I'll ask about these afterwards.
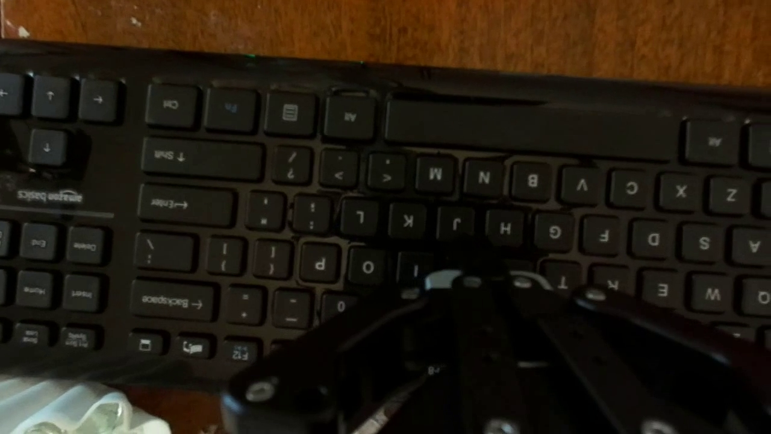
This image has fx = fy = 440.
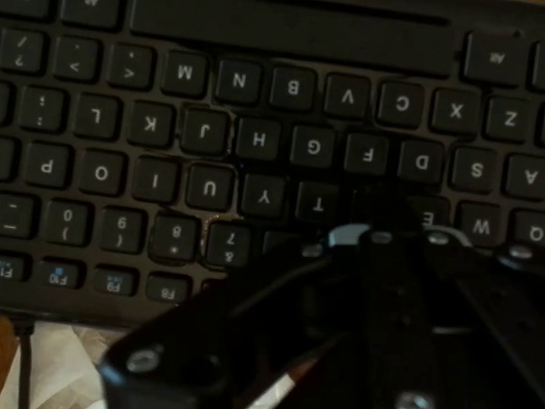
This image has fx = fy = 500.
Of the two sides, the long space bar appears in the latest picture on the left.
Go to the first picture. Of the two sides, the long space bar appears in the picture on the right.
